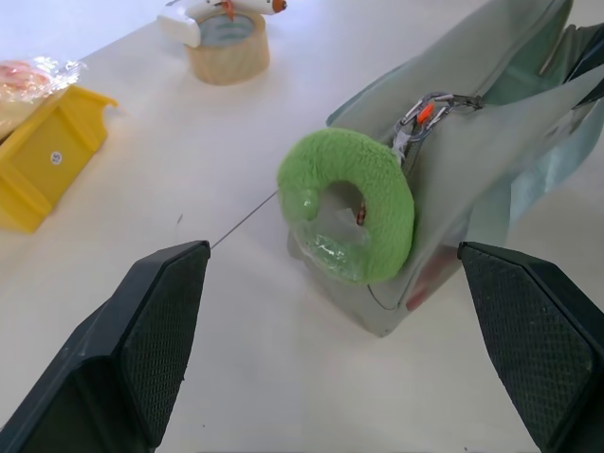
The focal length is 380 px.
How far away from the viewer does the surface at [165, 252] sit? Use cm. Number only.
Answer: 8.8
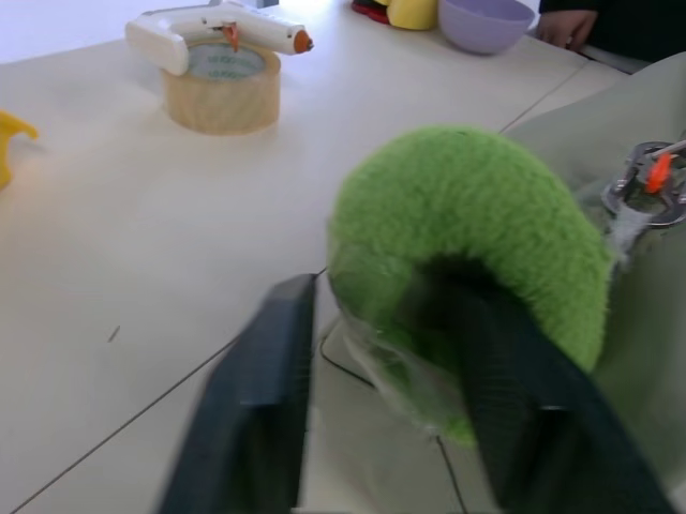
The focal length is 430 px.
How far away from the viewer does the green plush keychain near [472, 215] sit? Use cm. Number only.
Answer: 8.4
